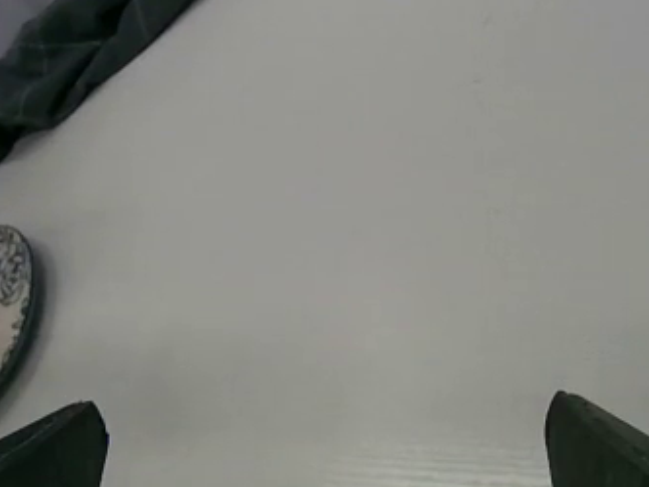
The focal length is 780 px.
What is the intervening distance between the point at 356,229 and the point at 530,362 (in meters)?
0.159

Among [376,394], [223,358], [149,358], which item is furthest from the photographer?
[149,358]

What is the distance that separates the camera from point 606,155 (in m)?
0.436

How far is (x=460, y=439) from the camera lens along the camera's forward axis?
16.27 inches

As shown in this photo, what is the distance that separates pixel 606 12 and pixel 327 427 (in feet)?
1.006

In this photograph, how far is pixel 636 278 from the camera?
39.5 cm

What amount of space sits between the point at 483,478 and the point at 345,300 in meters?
0.151

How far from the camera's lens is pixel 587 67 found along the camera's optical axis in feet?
1.539

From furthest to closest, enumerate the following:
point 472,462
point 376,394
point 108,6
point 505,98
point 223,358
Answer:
point 108,6 → point 223,358 → point 505,98 → point 376,394 → point 472,462

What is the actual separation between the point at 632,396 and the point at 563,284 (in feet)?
0.241

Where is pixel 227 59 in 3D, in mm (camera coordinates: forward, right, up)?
(695, -84, 160)

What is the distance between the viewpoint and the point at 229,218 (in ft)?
1.972

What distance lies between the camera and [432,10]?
0.570m

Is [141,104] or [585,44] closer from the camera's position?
[585,44]

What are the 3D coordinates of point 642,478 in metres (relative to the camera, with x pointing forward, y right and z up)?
(0.097, 0.041, -0.030)

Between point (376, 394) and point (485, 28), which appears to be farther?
point (485, 28)

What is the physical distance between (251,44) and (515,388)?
408mm

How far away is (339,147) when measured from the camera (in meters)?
0.561

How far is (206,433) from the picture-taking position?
0.523m

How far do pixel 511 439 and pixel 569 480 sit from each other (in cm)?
27.9

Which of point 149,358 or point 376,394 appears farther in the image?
point 149,358

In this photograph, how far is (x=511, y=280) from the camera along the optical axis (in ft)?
1.433

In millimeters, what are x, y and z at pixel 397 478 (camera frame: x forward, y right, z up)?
(425, 41, -132)
